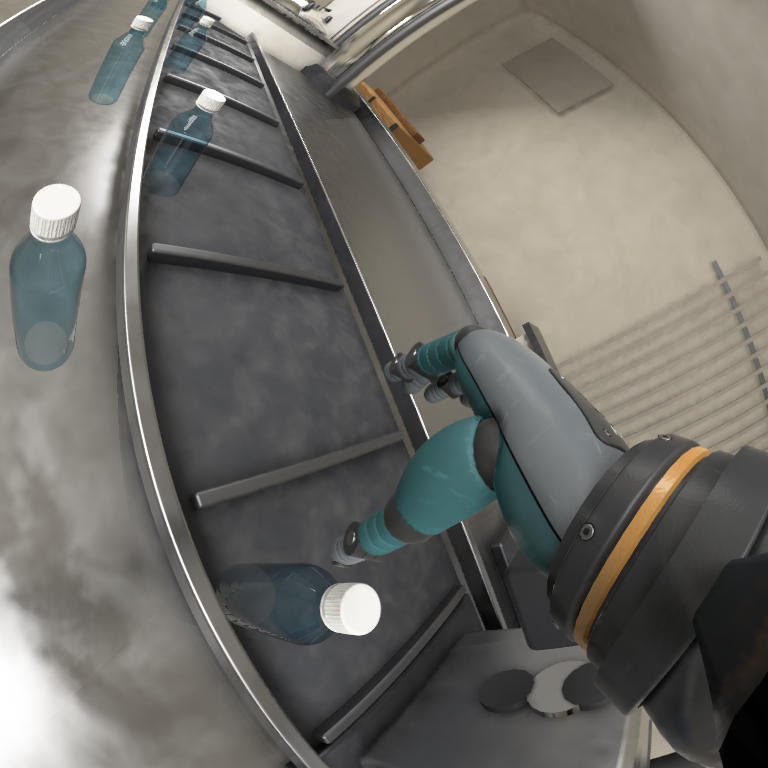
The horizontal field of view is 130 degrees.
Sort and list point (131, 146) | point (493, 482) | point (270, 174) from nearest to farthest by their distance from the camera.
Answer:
1. point (493, 482)
2. point (131, 146)
3. point (270, 174)

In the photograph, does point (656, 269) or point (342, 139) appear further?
point (656, 269)

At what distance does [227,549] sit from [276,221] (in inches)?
19.06

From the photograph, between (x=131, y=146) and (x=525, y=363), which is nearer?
(x=525, y=363)

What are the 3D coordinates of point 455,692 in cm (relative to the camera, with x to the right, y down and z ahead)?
(8.0, 34.4, 26.2)

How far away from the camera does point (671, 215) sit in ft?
6.01

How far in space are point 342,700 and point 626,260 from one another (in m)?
3.07

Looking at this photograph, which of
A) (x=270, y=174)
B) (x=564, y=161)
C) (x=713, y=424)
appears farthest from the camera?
(x=564, y=161)

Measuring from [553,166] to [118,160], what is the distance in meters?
3.26

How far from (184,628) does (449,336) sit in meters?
0.30

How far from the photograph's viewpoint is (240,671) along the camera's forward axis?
169 mm

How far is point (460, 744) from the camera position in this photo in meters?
0.18

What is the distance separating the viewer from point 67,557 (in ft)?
0.49

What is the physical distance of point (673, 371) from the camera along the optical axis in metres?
1.99

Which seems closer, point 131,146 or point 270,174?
point 131,146

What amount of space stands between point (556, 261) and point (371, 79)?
3.12m

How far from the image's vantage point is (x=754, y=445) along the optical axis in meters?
1.53

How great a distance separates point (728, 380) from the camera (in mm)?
1694

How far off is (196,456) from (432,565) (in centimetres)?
35.8

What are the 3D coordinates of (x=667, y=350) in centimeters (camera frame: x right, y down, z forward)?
(219.1, -25.9, 197.3)

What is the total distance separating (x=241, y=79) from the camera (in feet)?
2.07

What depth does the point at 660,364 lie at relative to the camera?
2.06m

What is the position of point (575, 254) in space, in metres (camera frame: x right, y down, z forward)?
(1.603, -1.084, 2.387)
